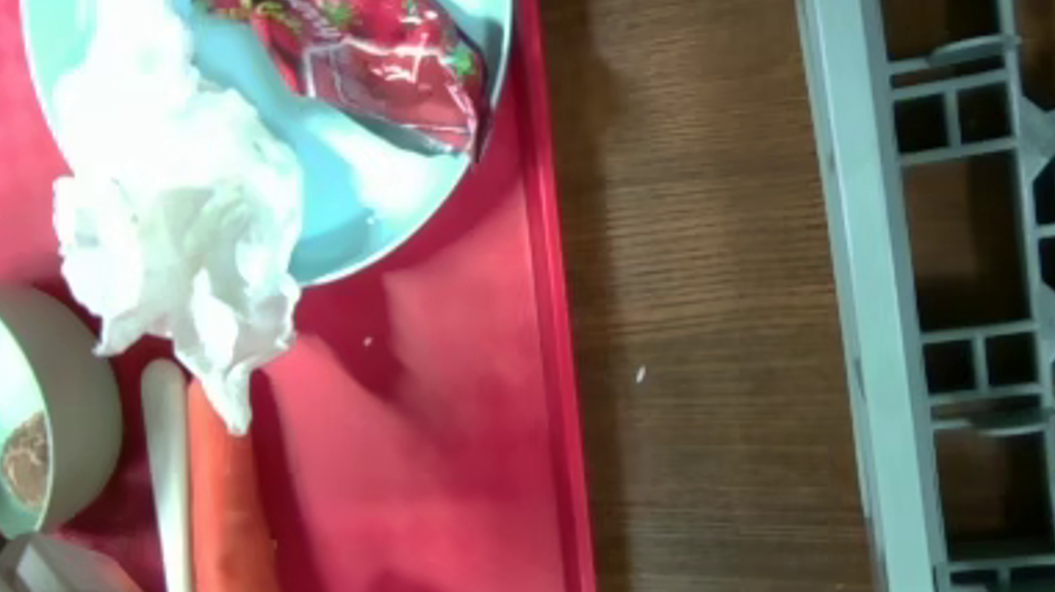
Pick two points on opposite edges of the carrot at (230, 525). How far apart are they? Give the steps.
Physical size ≈ 2.7 cm
Edges: (193, 528), (268, 523)
Size in the image = √((268 - 193)² + (528 - 523)²) = 75 px
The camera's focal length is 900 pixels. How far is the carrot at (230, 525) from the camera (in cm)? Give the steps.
Distance = focal length × physical size / size in the image = 900 × 2.7 / 75 = 32.4 cm
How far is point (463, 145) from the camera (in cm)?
28.5
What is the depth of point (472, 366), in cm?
31.7
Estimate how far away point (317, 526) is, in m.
0.343
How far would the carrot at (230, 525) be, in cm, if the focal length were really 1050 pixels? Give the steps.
Distance = focal length × physical size / size in the image = 1050 × 2.7 / 75 = 37.8 cm
